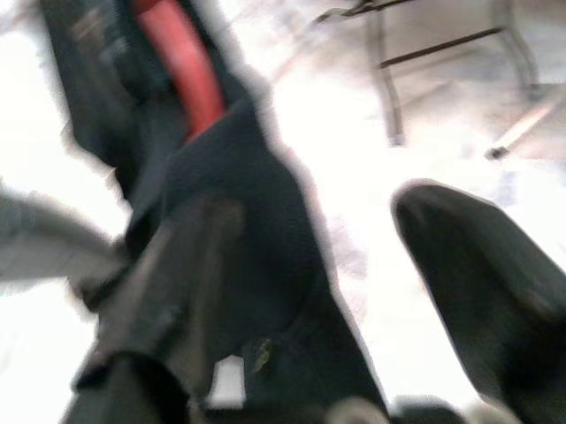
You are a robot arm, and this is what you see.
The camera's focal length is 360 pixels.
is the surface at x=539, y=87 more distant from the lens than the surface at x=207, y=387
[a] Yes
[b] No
[a] Yes
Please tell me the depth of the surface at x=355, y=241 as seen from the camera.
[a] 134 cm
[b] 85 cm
[b] 85 cm
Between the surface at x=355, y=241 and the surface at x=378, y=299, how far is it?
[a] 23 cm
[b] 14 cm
[b] 14 cm
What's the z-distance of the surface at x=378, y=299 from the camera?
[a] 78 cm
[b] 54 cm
[a] 78 cm
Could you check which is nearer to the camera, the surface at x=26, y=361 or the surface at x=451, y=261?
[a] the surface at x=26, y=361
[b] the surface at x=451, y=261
[b] the surface at x=451, y=261
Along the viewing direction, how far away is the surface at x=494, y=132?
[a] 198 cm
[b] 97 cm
[b] 97 cm
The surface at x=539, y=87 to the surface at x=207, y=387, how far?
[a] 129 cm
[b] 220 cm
[a] 129 cm
